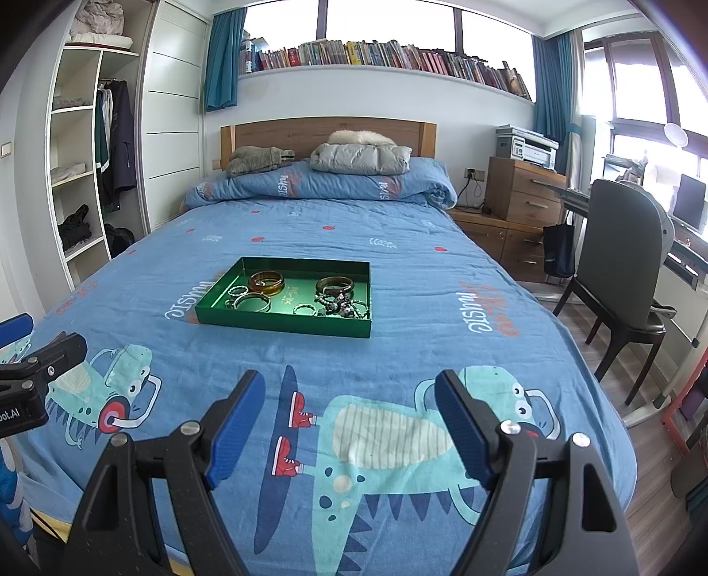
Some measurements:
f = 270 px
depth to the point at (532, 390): 0.31m.
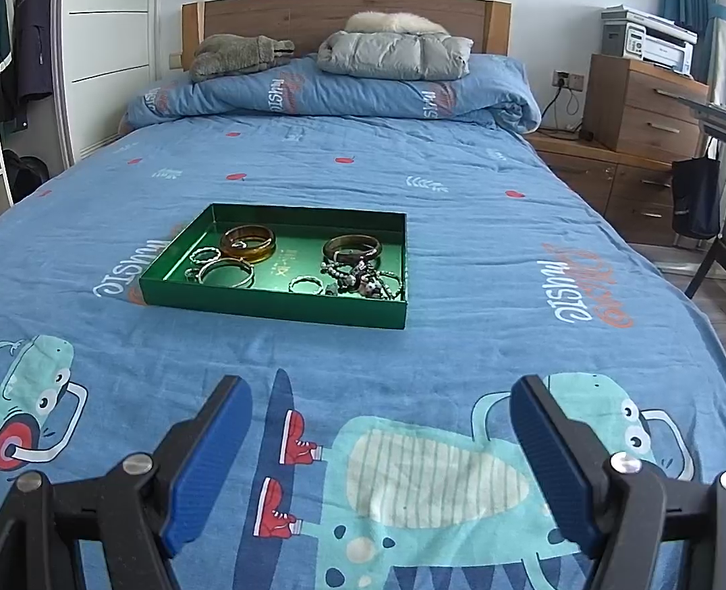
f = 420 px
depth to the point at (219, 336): 0.40m.
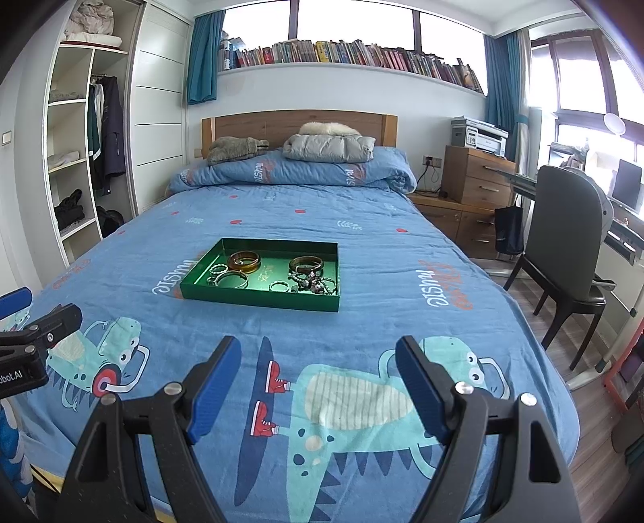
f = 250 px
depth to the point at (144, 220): 0.89m.
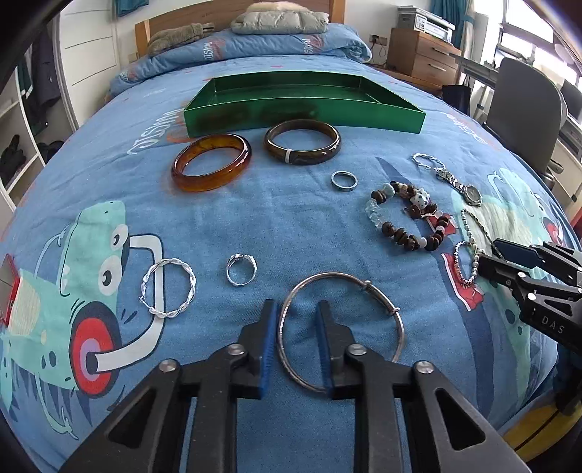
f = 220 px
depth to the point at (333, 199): 0.16m.
